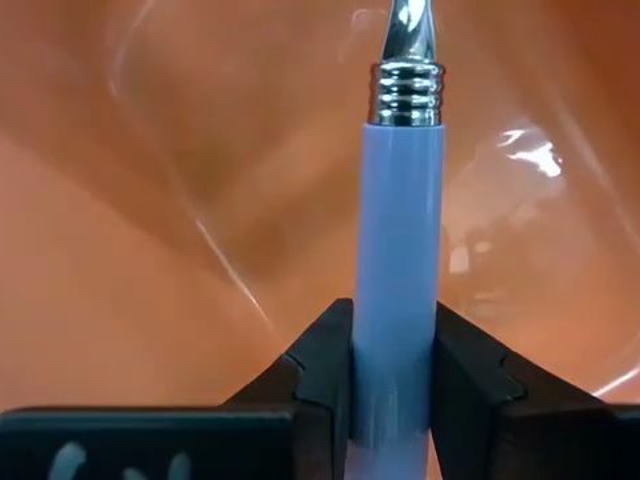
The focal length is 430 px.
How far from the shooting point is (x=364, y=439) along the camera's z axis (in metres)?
0.078

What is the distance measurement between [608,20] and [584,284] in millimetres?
73

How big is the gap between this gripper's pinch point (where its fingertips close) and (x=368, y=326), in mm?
34

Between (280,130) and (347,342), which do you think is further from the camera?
(280,130)

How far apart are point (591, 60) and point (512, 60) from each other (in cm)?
2.1

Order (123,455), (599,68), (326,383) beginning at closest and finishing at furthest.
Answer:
(123,455) → (326,383) → (599,68)

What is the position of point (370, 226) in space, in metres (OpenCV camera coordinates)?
(0.009, -0.002, 0.076)

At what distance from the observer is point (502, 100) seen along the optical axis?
0.124m

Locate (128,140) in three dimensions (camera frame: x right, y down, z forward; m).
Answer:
(-0.053, -0.028, 0.123)

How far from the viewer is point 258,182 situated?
0.134 meters

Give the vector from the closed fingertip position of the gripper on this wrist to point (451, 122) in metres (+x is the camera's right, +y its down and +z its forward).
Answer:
(0.021, -0.055, 0.017)

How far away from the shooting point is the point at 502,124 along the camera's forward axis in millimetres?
124

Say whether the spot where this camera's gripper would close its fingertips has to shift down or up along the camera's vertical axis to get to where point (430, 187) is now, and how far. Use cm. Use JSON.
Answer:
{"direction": "up", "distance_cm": 2.9}

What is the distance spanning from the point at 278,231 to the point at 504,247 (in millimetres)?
69

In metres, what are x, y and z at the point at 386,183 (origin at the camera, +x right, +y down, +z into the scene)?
(0.011, -0.010, 0.073)

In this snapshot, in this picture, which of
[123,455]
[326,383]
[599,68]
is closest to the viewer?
[123,455]

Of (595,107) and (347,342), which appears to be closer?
(347,342)

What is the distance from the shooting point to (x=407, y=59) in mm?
72

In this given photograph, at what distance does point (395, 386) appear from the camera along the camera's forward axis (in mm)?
75

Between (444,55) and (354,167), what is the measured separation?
0.137 feet

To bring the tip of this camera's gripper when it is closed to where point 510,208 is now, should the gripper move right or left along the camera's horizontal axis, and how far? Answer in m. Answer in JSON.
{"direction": "right", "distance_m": 0.040}

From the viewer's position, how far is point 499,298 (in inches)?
5.08

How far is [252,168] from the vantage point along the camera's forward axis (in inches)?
5.28

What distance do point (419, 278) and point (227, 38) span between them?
97 mm

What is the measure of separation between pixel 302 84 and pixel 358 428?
0.096m

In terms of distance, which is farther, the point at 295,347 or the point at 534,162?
the point at 534,162

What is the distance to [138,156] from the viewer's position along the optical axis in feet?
0.405
